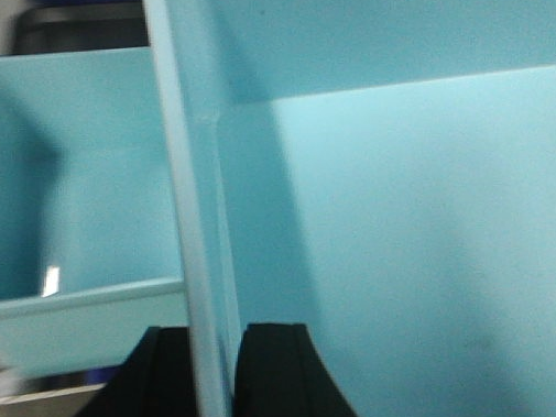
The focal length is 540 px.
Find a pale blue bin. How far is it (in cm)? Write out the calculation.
Position in the image: (56, 267)
Endpoints: (28, 56), (64, 371)
Span in pixels = sqrt((64 - 28)**2 + (371 - 56)**2) = 317 px
Physical span ~ 23.7 cm
Distance = focal length * physical span / span in pixels = 540 * 23.7 / 317 = 40.4 cm
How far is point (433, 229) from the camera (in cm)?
20.2
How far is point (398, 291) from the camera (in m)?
0.196
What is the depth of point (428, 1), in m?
0.205
